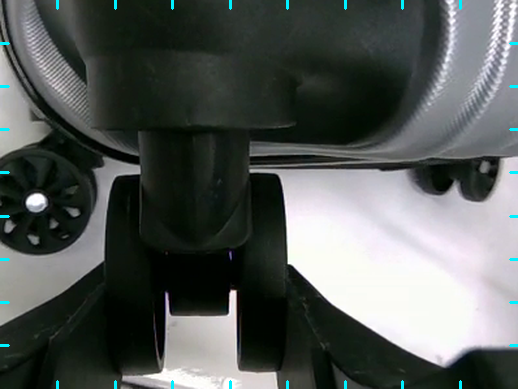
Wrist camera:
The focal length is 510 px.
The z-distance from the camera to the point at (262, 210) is 12.5 centimetres.
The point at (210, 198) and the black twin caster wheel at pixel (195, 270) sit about 2.5 centimetres from each other.
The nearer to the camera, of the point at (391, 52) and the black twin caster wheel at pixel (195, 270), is the point at (391, 52).
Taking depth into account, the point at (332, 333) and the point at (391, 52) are 5.4 centimetres apart.
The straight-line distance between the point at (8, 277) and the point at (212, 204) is 21.8 centimetres.
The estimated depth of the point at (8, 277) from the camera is 27.3 centimetres.
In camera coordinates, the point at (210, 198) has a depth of 10.4 centimetres.
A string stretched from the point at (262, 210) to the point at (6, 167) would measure 15.5 centimetres.
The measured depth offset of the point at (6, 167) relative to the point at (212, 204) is 12.1 centimetres.
